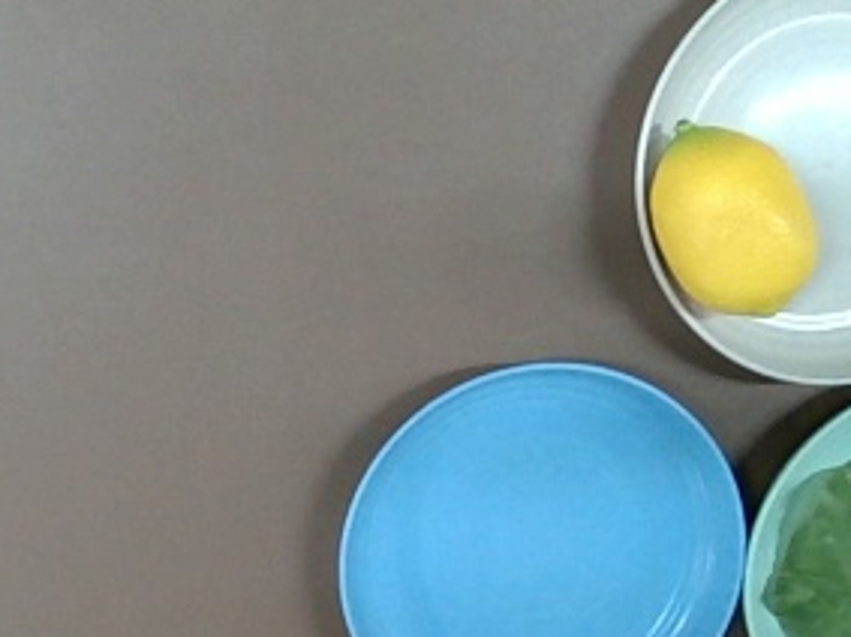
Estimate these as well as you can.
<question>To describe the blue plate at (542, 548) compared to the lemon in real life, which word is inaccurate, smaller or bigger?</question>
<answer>smaller</answer>
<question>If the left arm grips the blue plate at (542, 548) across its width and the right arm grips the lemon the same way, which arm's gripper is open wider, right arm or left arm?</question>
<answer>left arm</answer>
